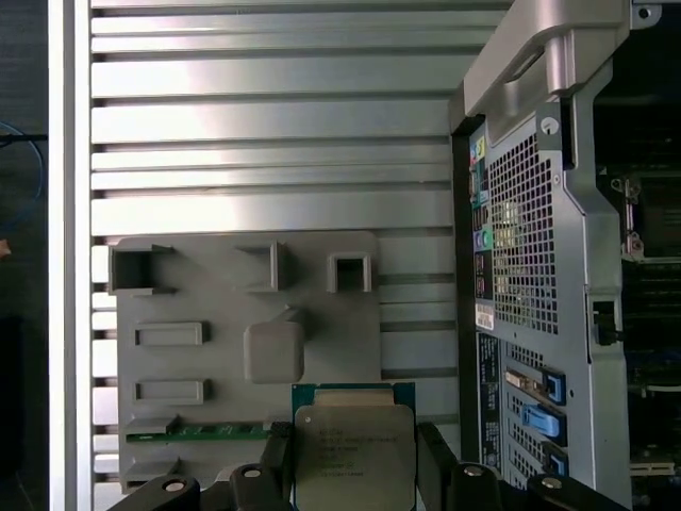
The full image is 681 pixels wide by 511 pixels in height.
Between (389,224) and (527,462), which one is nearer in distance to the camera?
(527,462)

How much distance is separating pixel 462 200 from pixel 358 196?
8.6cm

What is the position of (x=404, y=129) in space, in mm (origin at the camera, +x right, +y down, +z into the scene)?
(55, -113, 361)

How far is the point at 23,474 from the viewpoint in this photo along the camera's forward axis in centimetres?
116.9

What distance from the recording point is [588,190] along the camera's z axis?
0.204m

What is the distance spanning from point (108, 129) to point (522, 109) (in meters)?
0.329

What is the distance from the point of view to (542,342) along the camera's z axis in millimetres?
231

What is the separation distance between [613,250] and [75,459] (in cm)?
42.1

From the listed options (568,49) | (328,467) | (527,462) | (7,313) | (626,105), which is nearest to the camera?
(328,467)

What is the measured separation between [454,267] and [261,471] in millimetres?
267

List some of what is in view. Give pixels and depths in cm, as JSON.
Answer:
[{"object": "long green memory stick", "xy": [197, 432], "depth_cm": 32.8}, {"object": "square-topped pedestal", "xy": [275, 351], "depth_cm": 21.0}, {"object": "cpu", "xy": [353, 443], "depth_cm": 14.3}]

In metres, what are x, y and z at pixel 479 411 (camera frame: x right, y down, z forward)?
(0.111, 0.121, 0.337)

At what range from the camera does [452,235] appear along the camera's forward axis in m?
0.359

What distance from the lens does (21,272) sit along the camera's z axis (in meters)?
1.190

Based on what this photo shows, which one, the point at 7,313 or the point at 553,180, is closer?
the point at 553,180

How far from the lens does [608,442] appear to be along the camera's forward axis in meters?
0.186

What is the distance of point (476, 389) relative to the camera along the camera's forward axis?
13.27 inches

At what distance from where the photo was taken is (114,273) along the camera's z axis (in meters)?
0.311
